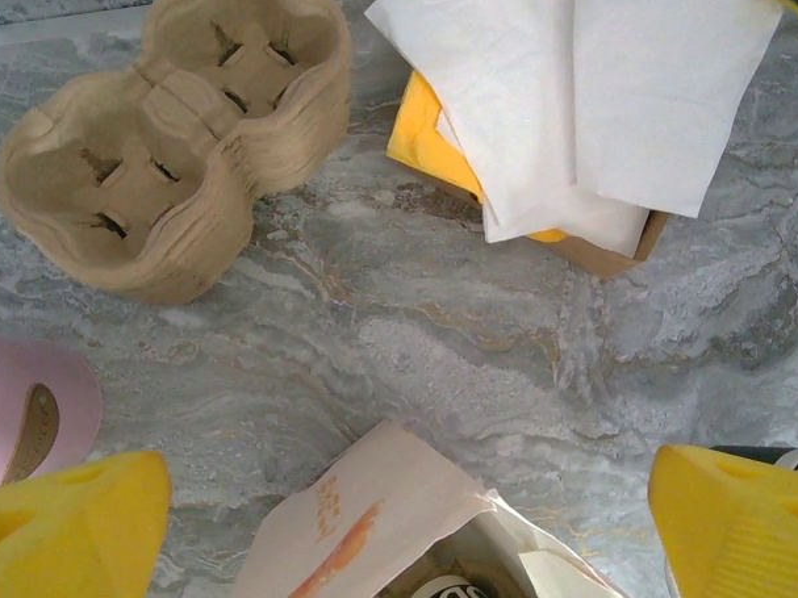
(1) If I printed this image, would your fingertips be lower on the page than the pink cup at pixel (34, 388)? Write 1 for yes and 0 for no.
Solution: 1.
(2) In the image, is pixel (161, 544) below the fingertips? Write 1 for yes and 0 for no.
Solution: 1.
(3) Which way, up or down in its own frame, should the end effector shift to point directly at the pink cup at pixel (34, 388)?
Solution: Down.
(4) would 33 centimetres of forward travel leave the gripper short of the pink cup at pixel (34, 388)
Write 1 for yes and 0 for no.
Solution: 0
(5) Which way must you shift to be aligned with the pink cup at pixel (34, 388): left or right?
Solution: Left.
